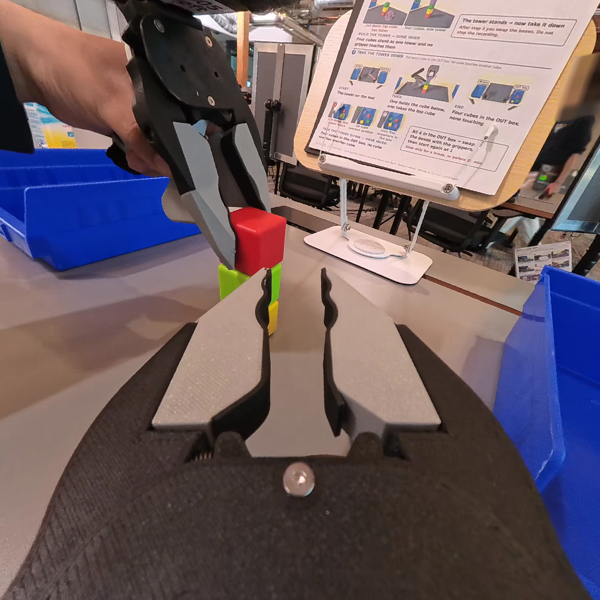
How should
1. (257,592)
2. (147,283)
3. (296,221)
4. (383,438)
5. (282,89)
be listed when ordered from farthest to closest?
(282,89) → (296,221) → (147,283) → (383,438) → (257,592)

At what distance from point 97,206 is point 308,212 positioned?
0.47 metres

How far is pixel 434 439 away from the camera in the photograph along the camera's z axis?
0.06 metres

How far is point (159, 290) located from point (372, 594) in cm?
34.1

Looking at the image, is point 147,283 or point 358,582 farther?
point 147,283

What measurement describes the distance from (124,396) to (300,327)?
0.24 m

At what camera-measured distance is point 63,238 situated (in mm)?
304

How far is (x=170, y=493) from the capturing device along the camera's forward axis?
0.157 feet

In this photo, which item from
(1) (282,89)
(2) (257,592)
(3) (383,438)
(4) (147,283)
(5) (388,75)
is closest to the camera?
(2) (257,592)

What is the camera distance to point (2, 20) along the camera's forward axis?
0.527ft

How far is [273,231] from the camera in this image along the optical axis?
208 mm

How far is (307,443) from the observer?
0.654ft

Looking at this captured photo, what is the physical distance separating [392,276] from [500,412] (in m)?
0.26

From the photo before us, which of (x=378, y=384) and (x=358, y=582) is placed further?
(x=378, y=384)

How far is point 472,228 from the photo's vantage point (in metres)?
1.62

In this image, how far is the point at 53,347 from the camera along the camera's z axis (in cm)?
23.3

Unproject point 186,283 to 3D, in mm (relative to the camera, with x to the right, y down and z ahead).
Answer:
(-147, -22, 343)

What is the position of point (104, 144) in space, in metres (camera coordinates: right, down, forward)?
(-0.769, -0.612, 1.025)

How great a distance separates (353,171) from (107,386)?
0.40m

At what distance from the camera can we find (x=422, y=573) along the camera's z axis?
0.04m

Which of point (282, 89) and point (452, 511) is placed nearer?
point (452, 511)

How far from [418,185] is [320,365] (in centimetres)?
28.0

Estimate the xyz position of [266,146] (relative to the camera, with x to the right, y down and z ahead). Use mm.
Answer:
(-115, -523, 889)
